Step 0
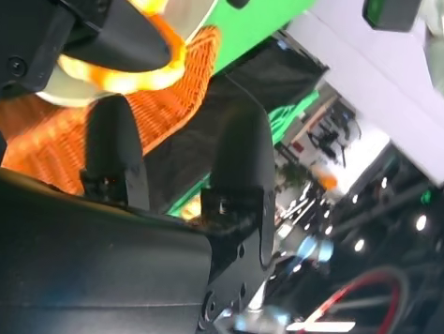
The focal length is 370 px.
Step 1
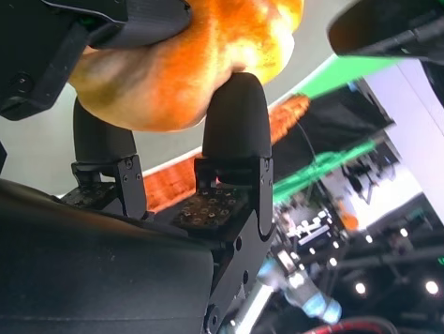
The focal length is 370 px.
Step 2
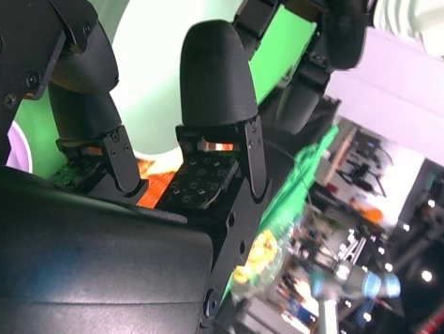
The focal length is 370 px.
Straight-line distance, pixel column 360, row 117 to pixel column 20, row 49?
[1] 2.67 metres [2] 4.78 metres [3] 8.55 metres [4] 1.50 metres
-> [1]
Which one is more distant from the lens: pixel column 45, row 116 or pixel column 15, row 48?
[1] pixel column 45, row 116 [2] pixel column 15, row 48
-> [1]
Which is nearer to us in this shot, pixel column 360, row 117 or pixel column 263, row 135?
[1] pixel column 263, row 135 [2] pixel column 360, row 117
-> [1]
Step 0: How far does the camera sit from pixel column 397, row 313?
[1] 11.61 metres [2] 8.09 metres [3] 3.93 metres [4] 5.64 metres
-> [3]
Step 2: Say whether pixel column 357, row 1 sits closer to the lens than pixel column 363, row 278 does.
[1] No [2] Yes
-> [2]
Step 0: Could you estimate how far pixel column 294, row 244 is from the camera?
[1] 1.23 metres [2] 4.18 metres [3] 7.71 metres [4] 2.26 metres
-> [1]
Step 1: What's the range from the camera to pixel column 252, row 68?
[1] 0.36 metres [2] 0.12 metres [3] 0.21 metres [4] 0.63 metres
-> [2]
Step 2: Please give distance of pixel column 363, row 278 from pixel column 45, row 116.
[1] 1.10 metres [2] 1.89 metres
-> [1]
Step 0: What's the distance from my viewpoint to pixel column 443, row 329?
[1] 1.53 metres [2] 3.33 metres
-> [2]
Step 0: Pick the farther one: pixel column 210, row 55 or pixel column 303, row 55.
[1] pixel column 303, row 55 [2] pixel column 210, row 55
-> [1]
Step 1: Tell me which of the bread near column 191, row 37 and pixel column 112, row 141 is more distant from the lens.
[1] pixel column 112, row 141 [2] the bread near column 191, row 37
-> [1]
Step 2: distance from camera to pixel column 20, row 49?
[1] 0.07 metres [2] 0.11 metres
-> [1]
